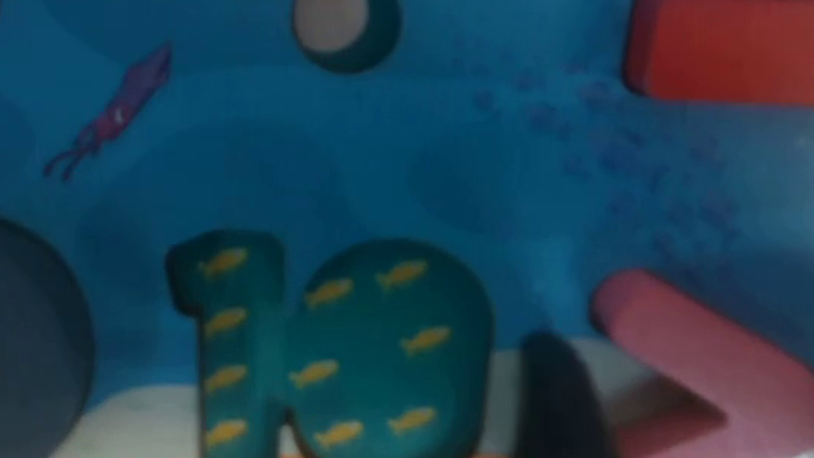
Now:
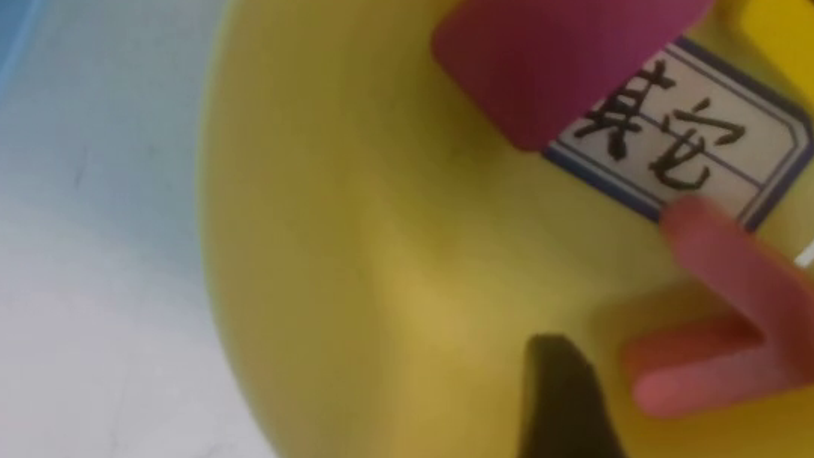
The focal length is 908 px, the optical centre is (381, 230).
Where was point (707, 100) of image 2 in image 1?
out of view
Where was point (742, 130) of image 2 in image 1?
out of view
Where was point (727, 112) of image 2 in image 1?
out of view
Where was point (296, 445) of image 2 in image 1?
out of view
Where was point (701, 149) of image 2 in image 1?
out of view
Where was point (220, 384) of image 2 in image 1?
out of view
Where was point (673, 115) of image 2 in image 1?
out of view
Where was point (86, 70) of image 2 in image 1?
out of view
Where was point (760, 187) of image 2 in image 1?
out of view
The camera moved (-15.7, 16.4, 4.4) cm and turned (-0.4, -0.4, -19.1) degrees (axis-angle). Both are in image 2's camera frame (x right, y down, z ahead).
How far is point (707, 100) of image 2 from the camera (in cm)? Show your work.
Match in image 1: out of view, so can't triangulate
Depth ~ 13.3 cm
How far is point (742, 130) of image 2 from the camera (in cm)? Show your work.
Match in image 1: out of view, so can't triangulate
Depth ~ 13.4 cm
